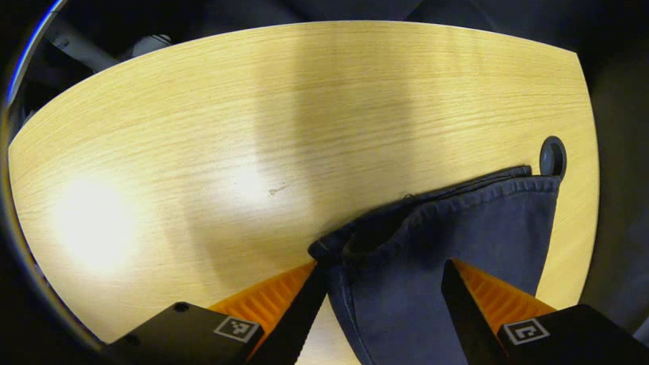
Give an estimate of the distance between the cuffs seen at (442, 208) and point (288, 38). Give it in centimetres. A rough figure will do. Number only. Answer: 17
Guess how far point (377, 160) is from the lens. Give it in centimetres. A rough figure will do. Number only. Answer: 16
How far is the cuffs seen at (442, 208) from where the picture was taken (centimetres)? A rough figure will do. Number only. Answer: 16
the depth at point (361, 67) (centimetres)? A rough figure will do. Number only. Answer: 16
